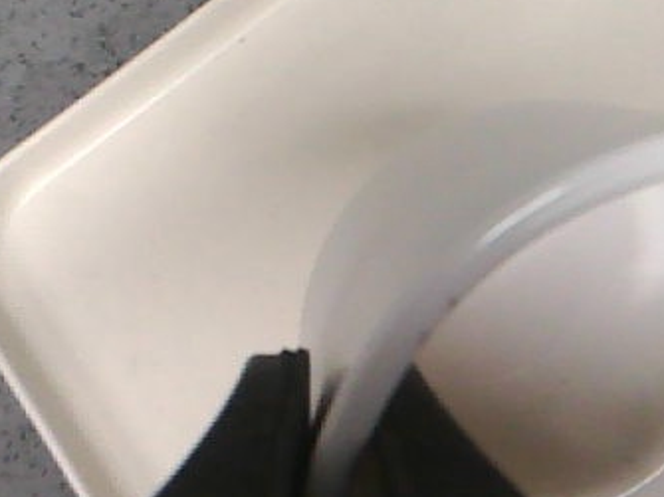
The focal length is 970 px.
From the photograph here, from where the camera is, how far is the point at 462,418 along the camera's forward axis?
0.193 metres

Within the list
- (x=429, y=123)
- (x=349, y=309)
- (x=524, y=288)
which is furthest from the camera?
(x=429, y=123)

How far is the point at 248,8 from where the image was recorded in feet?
0.884

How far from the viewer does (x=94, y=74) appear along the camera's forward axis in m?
0.281

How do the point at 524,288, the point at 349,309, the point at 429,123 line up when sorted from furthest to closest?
1. the point at 429,123
2. the point at 524,288
3. the point at 349,309

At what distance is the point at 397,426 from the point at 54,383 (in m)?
0.192

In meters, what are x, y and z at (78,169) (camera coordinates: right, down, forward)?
(-0.072, -0.023, 0.276)

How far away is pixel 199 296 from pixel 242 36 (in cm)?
7.4

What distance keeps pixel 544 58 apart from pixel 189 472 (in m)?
0.199

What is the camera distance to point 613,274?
0.181m

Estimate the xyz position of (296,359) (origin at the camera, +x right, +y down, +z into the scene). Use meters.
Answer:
(-0.004, 0.013, 0.117)

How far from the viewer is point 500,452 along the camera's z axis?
194mm

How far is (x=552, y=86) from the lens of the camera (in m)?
0.260

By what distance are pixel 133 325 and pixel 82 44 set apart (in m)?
0.084

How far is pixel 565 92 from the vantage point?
259 millimetres

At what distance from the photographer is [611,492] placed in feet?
0.637

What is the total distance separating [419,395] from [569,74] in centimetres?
17.5

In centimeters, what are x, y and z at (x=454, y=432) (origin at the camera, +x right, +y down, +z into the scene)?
(1.2, 1.8, 9.7)

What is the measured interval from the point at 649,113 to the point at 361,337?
18.0 cm

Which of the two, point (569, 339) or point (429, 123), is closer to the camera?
point (569, 339)

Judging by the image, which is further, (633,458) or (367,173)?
(367,173)

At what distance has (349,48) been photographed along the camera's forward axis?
10.56 inches

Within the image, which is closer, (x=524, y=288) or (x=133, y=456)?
(x=524, y=288)
